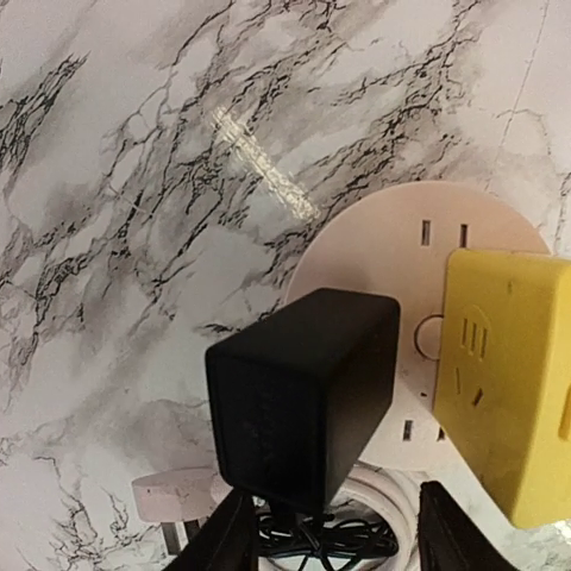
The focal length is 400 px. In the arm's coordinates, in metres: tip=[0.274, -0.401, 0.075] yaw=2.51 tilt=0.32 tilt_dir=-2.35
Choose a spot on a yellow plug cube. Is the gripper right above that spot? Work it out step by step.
Yellow plug cube: at (569, 393)
Spot straight below the gripper: (330, 406)
Error right in the picture ≈ 0.043 m
Error up in the picture ≈ 0.035 m
Picture right, in the arm's axes = (cos(yaw), sin(yaw)) = (cos(2.51), sin(2.51)) = (-0.807, 0.590)
Picture up, in the arm's axes = (-sin(yaw), cos(yaw)) = (-0.590, -0.807)
Move = error right * picture right + error up * picture up = 0.043 * (-0.807, 0.590) + 0.035 * (-0.590, -0.807) = (-0.055, -0.003) m
Goal = tip + move = (0.274, -0.401) + (-0.055, -0.003) = (0.219, -0.404) m
Distance to move = sqrt((-0.055)^2 + (-0.003)^2) = 0.055 m
Lined up (within 0.02 m)? 0.055 >= 0.02, so no
